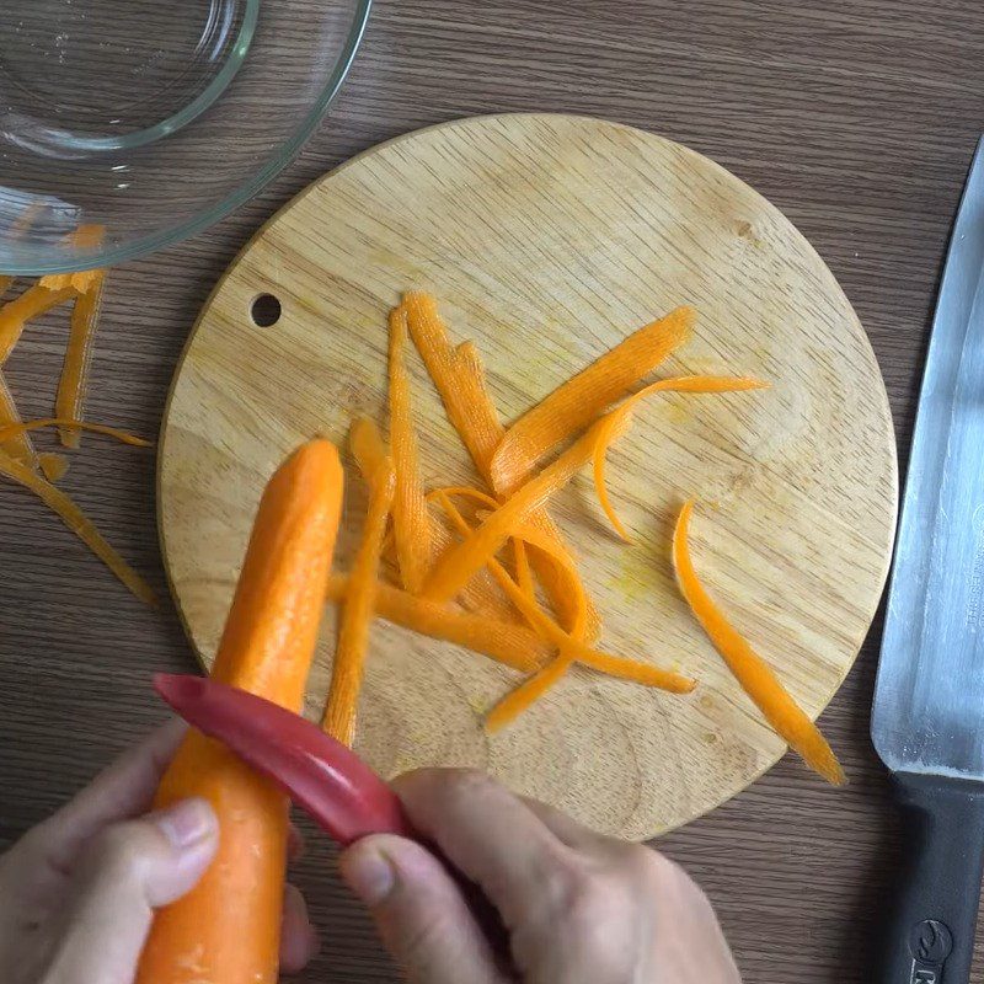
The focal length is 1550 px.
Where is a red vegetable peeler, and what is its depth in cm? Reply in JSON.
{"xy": [292, 757], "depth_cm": 45.7}
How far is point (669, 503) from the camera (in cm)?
58.2
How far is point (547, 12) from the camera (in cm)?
60.8
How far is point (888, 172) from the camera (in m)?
0.609
